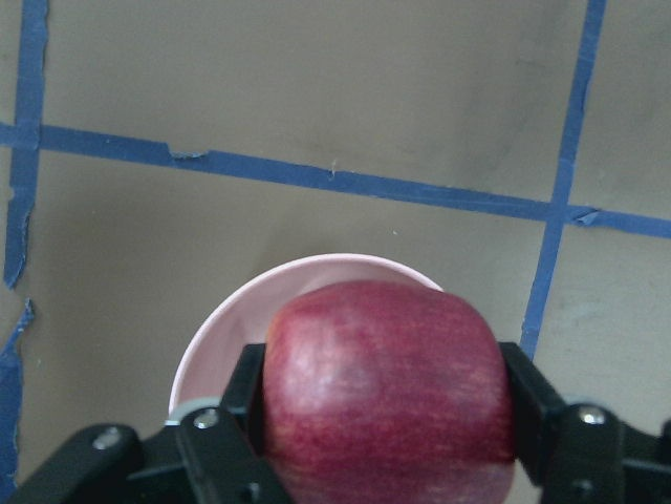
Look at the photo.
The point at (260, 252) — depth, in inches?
8.7 in.
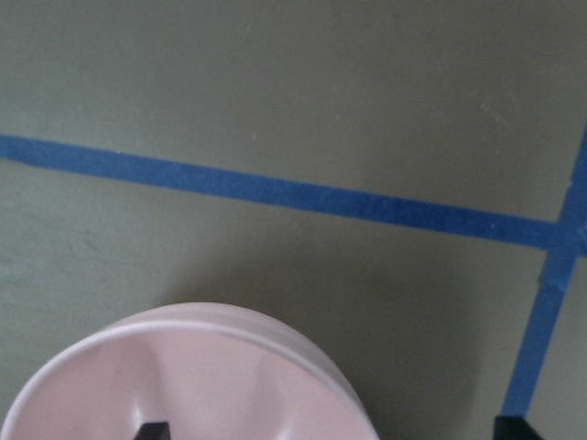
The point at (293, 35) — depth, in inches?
6.9 in.
